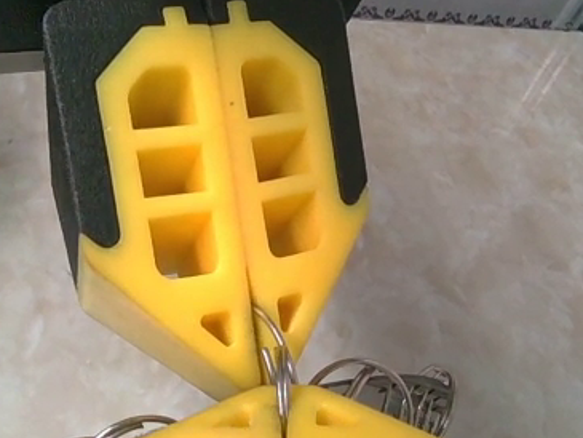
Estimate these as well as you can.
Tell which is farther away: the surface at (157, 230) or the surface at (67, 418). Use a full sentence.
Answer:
Between the surface at (157, 230) and the surface at (67, 418), the greater distance from the camera belongs to the surface at (67, 418).
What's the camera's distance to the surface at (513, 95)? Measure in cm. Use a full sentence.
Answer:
The surface at (513, 95) has a depth from the camera of 66.9 cm.
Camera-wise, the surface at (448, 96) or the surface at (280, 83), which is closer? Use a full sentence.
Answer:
Of the surface at (448, 96) and the surface at (280, 83), nearest the camera position is the surface at (280, 83).
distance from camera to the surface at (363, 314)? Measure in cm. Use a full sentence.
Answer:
Along the camera's viewing axis, the surface at (363, 314) is 46.7 cm out.
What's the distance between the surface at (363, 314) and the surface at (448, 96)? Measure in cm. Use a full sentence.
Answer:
The surface at (448, 96) lies at a distance from the surface at (363, 314) of about 28.4 cm.
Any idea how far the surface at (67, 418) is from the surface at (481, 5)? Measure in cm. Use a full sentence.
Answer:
distance from the surface at (67, 418) to the surface at (481, 5) is roughly 69.5 cm
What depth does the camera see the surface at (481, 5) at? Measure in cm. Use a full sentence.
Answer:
The range from the camera to the surface at (481, 5) is 80.4 cm.
